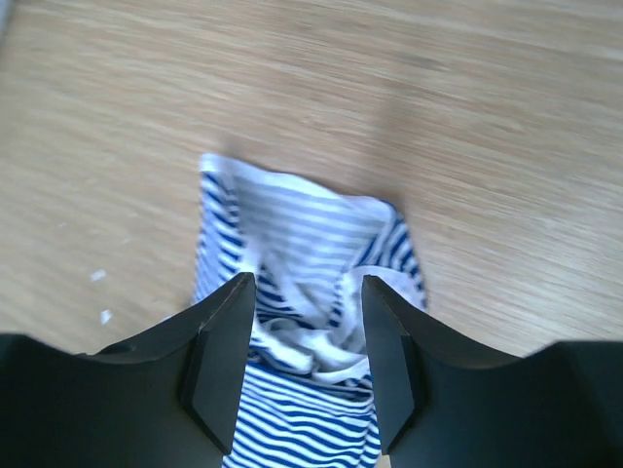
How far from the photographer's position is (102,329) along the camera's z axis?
377 mm

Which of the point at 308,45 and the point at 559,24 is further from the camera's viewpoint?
the point at 308,45

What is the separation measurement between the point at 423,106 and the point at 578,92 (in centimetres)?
7.8

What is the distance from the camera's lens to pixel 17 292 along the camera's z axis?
41.5 centimetres

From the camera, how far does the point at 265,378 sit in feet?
0.904

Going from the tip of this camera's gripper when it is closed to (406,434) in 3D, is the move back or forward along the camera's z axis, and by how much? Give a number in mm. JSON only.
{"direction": "back", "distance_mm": 72}

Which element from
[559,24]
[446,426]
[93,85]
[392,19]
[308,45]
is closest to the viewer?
[446,426]

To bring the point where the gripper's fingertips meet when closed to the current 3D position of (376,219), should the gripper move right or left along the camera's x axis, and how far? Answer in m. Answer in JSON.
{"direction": "right", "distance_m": 0.043}

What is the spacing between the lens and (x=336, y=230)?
0.259m

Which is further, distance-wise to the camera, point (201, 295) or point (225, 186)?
point (201, 295)

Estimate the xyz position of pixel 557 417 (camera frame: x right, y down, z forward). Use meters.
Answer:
(0.023, 0.017, 0.036)

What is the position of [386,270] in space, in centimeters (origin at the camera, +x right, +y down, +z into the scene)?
(4.8, 2.4, 24.7)

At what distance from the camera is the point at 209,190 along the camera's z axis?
0.863 ft

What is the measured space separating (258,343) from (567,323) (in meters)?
0.198

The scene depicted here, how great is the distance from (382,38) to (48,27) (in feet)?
0.928

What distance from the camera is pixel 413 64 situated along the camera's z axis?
0.223 m

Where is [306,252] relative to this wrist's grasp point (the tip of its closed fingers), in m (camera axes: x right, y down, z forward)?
(-0.002, -0.005, 0.123)

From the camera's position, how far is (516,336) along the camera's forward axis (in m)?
0.237

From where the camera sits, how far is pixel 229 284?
0.415ft

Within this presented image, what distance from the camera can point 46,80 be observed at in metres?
0.329

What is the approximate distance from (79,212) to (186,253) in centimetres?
12.2

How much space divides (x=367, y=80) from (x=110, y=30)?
210 millimetres

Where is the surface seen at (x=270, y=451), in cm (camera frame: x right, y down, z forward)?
(-3.3, 16.8, 29.1)

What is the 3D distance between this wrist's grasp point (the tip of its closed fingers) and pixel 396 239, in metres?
0.112

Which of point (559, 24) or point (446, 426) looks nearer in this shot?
point (446, 426)

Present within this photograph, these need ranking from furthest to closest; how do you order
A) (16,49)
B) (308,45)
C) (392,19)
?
(16,49), (308,45), (392,19)

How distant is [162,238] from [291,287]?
0.126m
